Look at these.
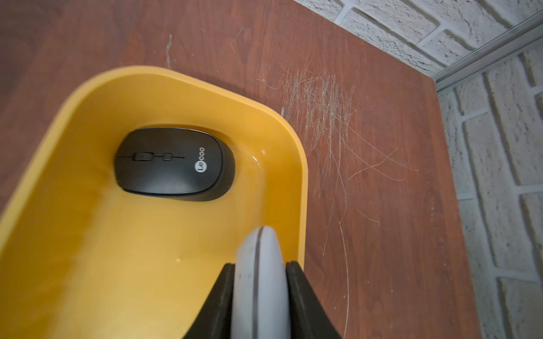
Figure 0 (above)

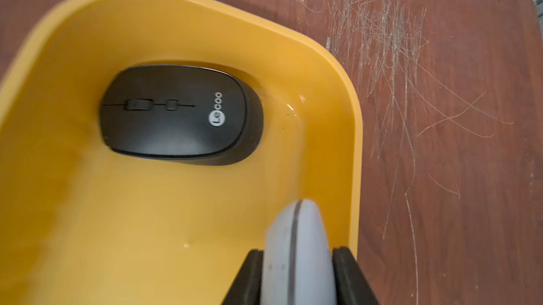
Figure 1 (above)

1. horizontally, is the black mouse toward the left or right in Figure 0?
Left
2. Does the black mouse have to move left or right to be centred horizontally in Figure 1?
Right
